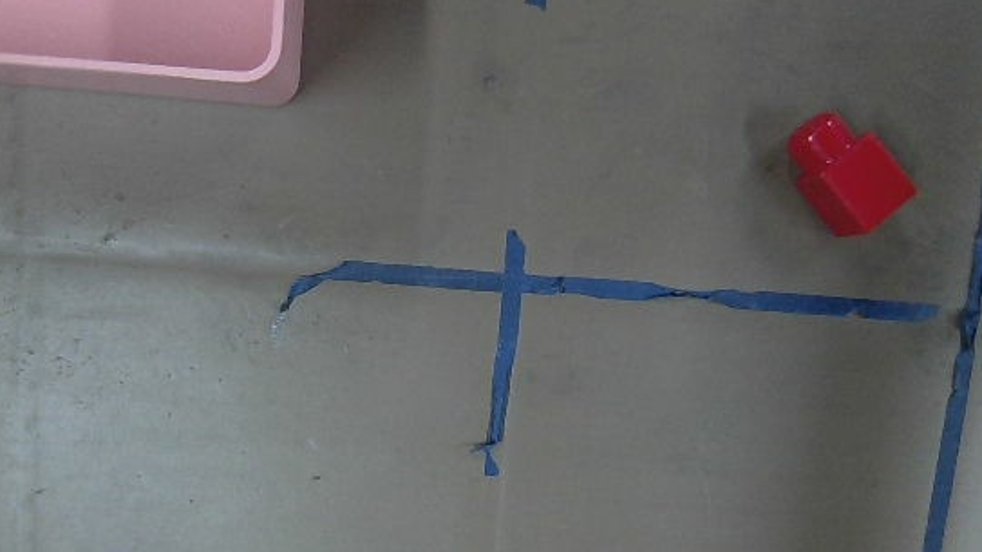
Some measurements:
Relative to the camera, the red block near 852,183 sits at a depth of 39.5 cm.
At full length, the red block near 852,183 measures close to 5.8 cm.
